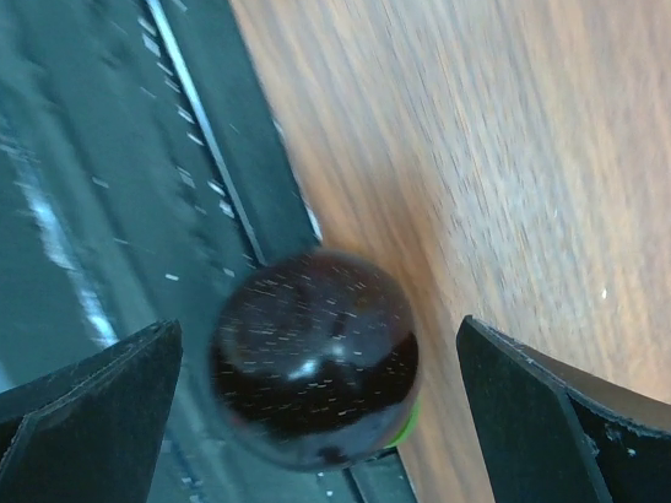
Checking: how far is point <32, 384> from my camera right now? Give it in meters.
0.090 m
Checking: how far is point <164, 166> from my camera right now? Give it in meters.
0.175 m
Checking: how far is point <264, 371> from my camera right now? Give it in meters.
0.133 m
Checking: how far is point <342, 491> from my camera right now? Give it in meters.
0.199 m
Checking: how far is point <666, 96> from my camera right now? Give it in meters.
0.156 m
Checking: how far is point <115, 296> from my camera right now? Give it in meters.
0.182 m
